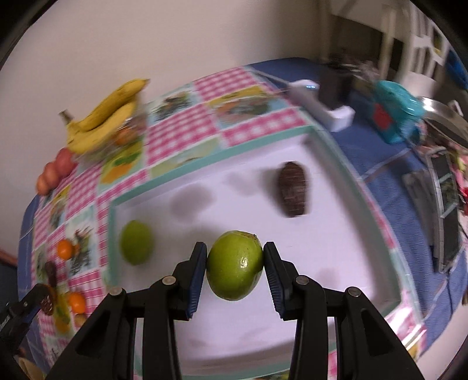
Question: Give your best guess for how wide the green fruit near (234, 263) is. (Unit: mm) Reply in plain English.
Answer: The green fruit near (234, 263) measures 35 millimeters across.

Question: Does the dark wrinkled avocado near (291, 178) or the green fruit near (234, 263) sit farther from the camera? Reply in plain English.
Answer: Of the pair the dark wrinkled avocado near (291, 178) and the green fruit near (234, 263), the one farther out is the dark wrinkled avocado.

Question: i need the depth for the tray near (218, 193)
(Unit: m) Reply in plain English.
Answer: The tray near (218, 193) lies at roughly 0.211 meters from the camera.

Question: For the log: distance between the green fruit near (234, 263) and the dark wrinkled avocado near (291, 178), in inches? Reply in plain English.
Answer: The distance from the green fruit near (234, 263) to the dark wrinkled avocado near (291, 178) is 4.1 inches.

